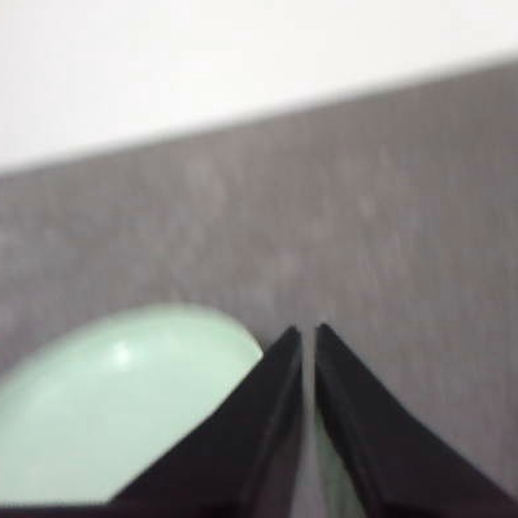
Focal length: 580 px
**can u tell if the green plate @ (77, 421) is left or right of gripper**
Left

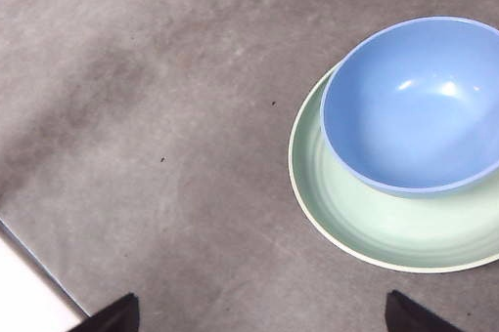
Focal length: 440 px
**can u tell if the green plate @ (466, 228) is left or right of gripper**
Right

